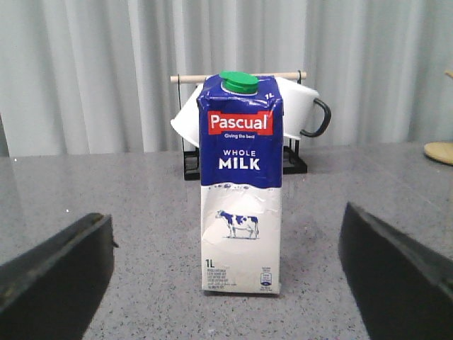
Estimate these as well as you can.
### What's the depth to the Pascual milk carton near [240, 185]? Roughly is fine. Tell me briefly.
The Pascual milk carton near [240, 185] lies at roughly 30 cm from the camera.

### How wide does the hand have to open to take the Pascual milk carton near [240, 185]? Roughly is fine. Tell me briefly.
The physical width of the Pascual milk carton near [240, 185] comes out to 7 cm.

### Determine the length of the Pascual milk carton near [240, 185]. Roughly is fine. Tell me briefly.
Taking its longest dimension, the Pascual milk carton near [240, 185] measures about 20 cm.

